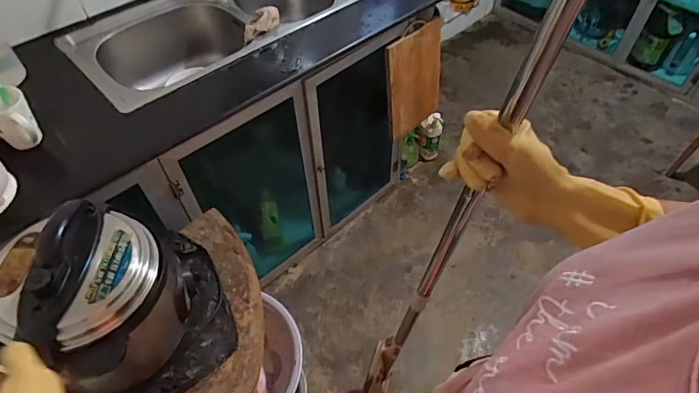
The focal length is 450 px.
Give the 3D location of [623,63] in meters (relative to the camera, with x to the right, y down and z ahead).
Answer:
(1.480, -0.717, 2.396)

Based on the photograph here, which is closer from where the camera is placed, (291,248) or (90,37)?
(90,37)

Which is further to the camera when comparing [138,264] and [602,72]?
[602,72]

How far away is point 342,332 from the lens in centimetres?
150.9

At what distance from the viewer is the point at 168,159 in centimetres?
98.5

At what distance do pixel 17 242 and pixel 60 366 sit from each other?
20.6 centimetres

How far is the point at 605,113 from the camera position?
2.190m

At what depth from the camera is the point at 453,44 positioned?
2.646m

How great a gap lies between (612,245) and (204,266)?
0.809 meters

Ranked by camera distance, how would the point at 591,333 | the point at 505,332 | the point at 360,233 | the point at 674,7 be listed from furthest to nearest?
1. the point at 674,7
2. the point at 360,233
3. the point at 505,332
4. the point at 591,333

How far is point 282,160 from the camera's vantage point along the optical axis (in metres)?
1.863

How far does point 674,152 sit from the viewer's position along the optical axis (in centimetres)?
206.6

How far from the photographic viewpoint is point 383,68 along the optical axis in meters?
1.312

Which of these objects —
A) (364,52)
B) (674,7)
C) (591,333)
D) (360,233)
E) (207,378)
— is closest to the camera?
(591,333)

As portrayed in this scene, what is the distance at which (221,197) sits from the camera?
6.003ft

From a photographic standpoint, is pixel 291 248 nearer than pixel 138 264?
No

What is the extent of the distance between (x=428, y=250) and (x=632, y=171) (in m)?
1.023

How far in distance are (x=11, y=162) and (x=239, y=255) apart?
1.632 feet

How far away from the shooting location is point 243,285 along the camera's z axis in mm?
930

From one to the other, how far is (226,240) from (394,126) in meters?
0.748

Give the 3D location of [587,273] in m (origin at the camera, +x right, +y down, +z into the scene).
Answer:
(0.158, 0.051, 0.295)

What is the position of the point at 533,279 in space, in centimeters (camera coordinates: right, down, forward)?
(67.3, 30.2, 161.9)

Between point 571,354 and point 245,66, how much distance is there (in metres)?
1.106
